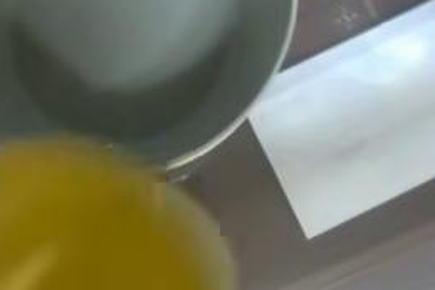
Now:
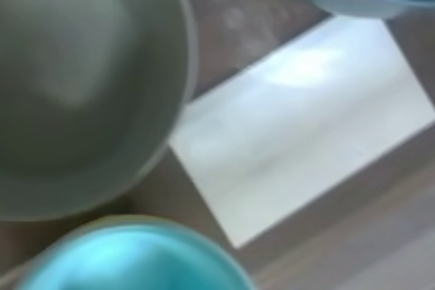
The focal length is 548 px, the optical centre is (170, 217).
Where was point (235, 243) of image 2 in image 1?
[308, 233]
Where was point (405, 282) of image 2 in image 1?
out of view
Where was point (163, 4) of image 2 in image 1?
out of view
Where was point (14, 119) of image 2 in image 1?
[84, 72]
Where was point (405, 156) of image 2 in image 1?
out of view
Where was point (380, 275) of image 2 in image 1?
out of view
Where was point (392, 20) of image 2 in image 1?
out of view
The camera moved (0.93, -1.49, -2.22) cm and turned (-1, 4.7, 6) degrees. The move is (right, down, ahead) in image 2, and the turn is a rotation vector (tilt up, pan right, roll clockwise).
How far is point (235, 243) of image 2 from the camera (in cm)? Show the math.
In image 1: (308, 233)
Lens distortion: small
Corrected for the turn = (308, 233) rotated by (1, -4.7, -6) degrees = (262, 211)
Shift in y = 211 - 243 = -32 px
Pixels from centre = 211 - 217 = -6 px
Depth = (focal length × move down - pixels from centre × move ahead) / shift = (548 × (-1.49) - (-6) × (-2.22)) / (-32) = (-816.52 - 13.32) / (-32) = -829.84 / (-32) = 25.9 cm
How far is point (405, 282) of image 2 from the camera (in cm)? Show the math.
In image 1: out of view, so can't triangulate
Depth ≈ 27.5 cm
